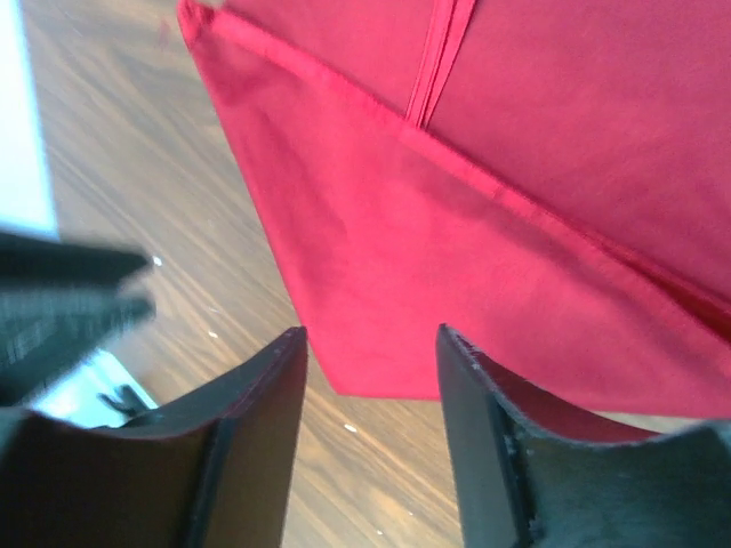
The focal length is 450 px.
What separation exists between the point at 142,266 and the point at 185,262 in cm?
15.4

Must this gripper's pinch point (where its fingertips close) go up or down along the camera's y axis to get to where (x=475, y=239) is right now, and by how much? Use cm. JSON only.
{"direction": "up", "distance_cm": 3.6}

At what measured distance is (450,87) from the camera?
180 mm

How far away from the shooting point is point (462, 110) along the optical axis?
181 millimetres

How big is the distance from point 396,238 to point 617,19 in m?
0.122

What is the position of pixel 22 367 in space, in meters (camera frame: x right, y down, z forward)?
(-0.147, 0.036, 0.185)

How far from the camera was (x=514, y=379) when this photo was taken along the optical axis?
0.320 ft

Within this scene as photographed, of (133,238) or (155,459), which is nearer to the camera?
(155,459)

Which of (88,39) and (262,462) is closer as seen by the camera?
(262,462)

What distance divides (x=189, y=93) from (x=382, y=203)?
0.162 m

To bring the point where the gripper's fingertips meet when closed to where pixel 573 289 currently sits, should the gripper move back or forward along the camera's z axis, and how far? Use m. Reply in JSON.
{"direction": "forward", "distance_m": 0.029}

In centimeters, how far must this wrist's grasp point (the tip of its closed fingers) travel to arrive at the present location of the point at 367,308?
10.3

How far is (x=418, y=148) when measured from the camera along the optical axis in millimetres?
198

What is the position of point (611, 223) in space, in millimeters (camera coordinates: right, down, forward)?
(86, -21, 162)

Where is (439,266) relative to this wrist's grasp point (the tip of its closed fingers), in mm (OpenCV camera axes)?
(32, -25, 65)

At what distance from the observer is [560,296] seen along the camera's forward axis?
7.21 inches

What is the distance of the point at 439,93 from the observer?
0.184 meters

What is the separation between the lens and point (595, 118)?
6.05 inches

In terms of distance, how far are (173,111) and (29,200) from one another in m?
0.339

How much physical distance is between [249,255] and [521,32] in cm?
21.3

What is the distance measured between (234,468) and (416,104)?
6.47 inches

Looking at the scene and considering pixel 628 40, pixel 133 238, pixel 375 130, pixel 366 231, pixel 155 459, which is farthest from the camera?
pixel 133 238

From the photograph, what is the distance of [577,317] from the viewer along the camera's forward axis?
182 millimetres

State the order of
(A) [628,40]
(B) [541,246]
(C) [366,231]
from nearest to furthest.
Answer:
(A) [628,40] → (B) [541,246] → (C) [366,231]

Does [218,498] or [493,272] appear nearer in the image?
[218,498]

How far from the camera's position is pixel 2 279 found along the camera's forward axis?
177 millimetres

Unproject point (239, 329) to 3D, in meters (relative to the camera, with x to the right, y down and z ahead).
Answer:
(-0.105, 0.037, 0.347)
